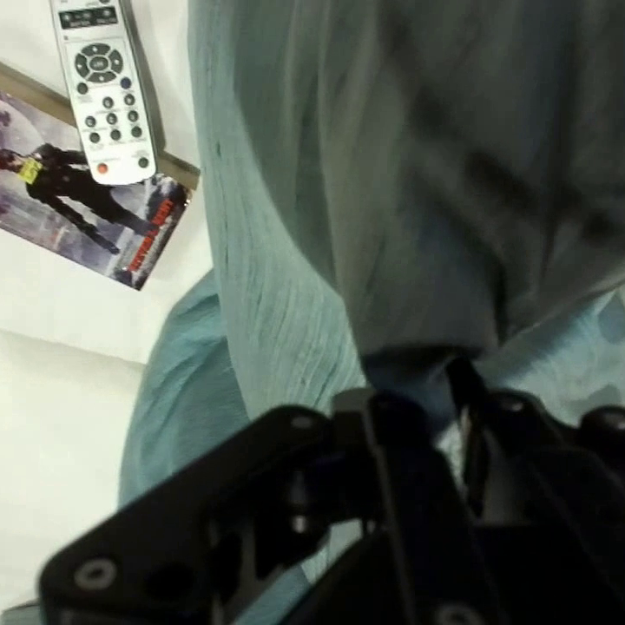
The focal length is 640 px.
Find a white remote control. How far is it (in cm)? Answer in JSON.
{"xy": [95, 37], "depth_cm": 40.0}
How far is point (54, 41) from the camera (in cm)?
42.5
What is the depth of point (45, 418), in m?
0.65
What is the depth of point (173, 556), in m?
0.09
